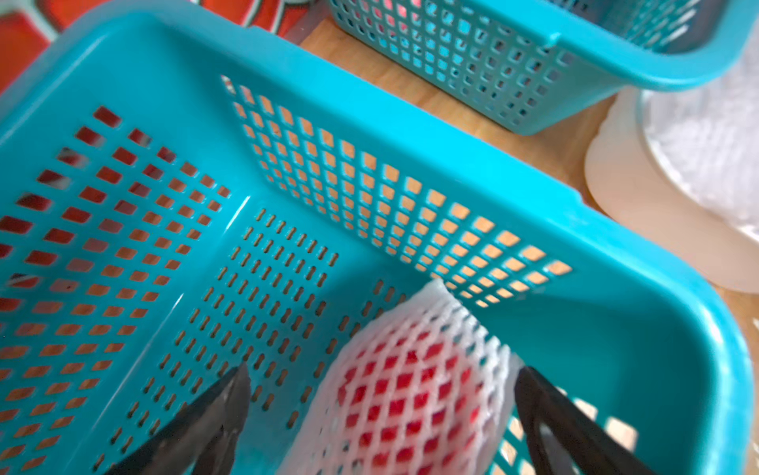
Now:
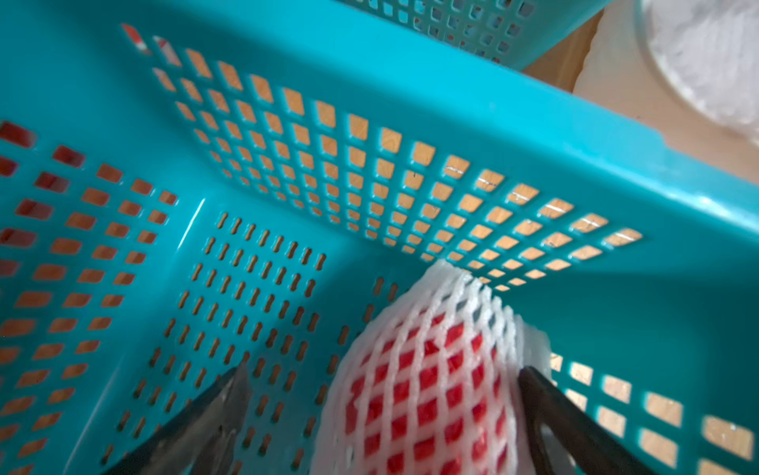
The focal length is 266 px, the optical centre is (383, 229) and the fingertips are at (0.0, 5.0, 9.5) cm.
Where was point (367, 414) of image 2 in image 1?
[353, 397]
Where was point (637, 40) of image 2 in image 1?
[636, 126]
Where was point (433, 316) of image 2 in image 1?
[420, 331]
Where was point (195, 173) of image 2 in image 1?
[246, 175]
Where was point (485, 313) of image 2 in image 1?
[465, 341]
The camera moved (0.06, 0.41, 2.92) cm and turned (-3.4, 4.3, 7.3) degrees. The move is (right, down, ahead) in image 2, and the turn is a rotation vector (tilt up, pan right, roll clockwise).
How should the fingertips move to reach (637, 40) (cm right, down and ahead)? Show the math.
In image 1: (636, 126)
Lens distortion: small
Corrected for the turn = (636, 126) rotated by (3.4, -4.3, -7.3) degrees = (592, 85)
Shift in x = 592 - 637 = -45 px
Pixels from centre = 592 - 383 = 209 px
Depth = (focal length × move right - pixels from centre × move ahead) / shift = (266 × 0.06 - 209 × 2.92) / (-45) = (15.96 - 610.28) / (-45) = -594.32 / (-45) = 13.2 cm
Right of the camera ≈ 12.6 cm
Down from the camera ≈ -8.8 cm
Offset = (right, down, depth) - fingertips = (12.6, -8.8, 13.2) - (0.0, 5.0, 9.5) = (12.6, -13.8, 3.7) cm
Is that point where the fingertips would close? no
